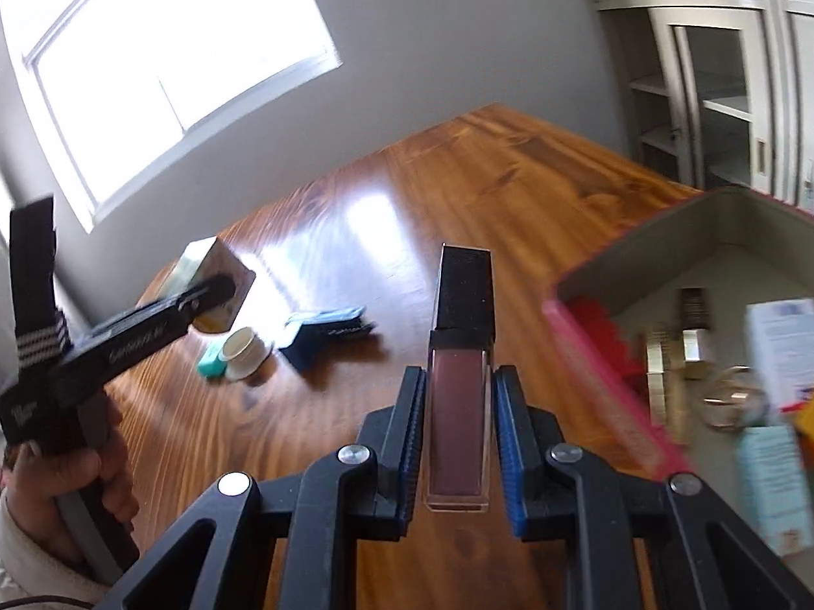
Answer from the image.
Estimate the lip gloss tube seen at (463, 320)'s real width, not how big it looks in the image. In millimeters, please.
17 millimeters
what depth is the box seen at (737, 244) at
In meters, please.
0.260 meters
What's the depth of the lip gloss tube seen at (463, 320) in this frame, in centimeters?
12.3 centimeters
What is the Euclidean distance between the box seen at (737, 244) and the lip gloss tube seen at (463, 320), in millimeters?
262 millimeters
